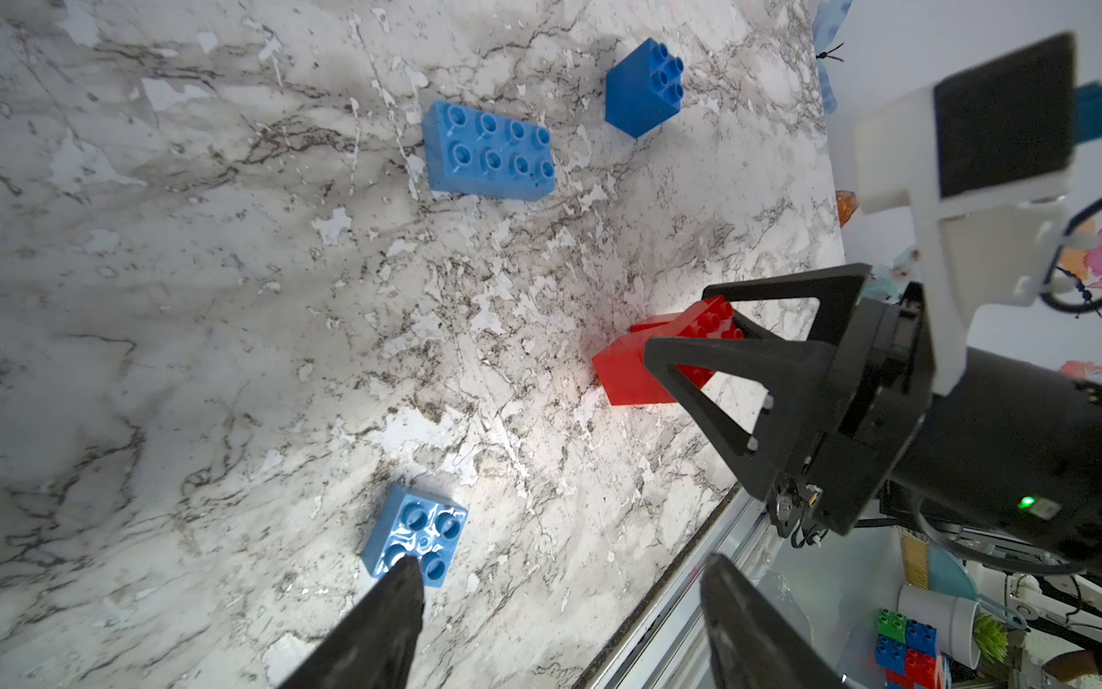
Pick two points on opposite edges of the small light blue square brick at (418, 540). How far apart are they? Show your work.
Real span ≈ 3.6 cm
Edge pixels: (375, 525), (454, 553)
Span in pixels = √((454 - 375)² + (553 - 525)²) = 84 px
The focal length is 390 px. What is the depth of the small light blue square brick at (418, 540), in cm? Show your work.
Depth = focal length · real span / span in pixels = 390 · 3.6 / 84 = 16.7 cm
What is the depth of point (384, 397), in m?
0.177
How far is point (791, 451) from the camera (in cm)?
14.3
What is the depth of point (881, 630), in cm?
59.8
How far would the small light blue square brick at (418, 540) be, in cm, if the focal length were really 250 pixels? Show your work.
Depth = focal length · real span / span in pixels = 250 · 3.6 / 84 = 10.7 cm
